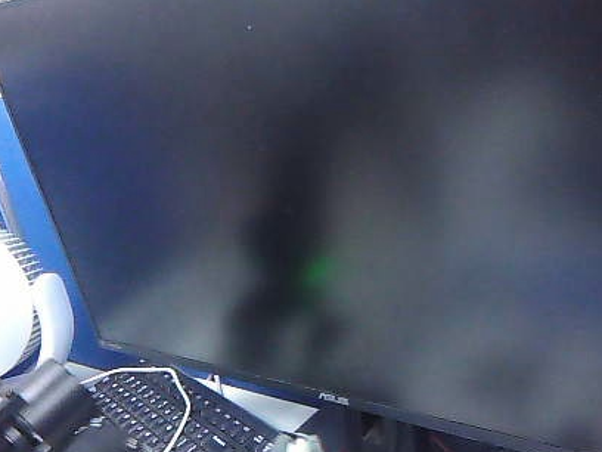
Weighing pixel 255,380 against pixel 489,146 for camera distance, the nearer is pixel 489,146.
The direct distance between pixel 586,222 and pixel 255,380 works out to 11.7 in.
The distance separating pixel 39,435 and pixel 126,232 is roughly 6.0 in.
From where the picture was taken, pixel 39,435 is about 19.0 in away.
